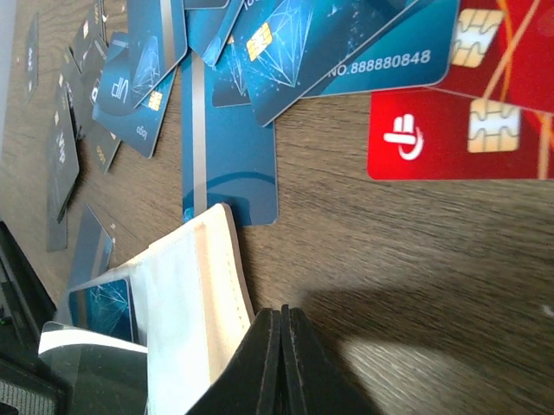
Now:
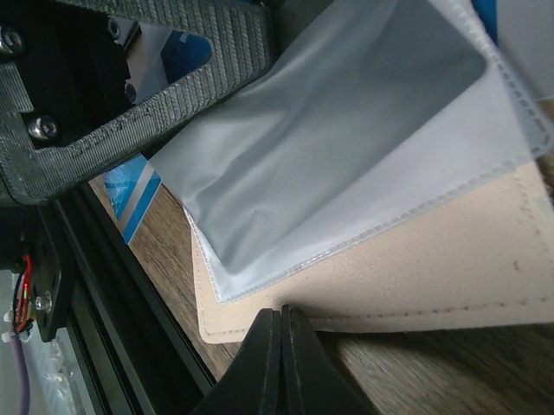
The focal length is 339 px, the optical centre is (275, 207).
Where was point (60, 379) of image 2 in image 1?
out of view
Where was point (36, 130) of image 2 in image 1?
out of view
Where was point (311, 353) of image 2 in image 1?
on the gripper
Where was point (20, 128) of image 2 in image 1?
out of view
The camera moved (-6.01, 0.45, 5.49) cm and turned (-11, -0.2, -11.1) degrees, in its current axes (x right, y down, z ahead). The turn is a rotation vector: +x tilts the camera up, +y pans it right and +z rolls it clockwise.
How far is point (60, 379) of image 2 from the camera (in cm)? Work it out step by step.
Same point in image 1: out of view, so can't triangulate
Depth by eye ≈ 21.7 cm
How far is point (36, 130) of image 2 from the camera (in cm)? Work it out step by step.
Same point in image 1: out of view, so can't triangulate
Depth by eye ≈ 8.9 cm
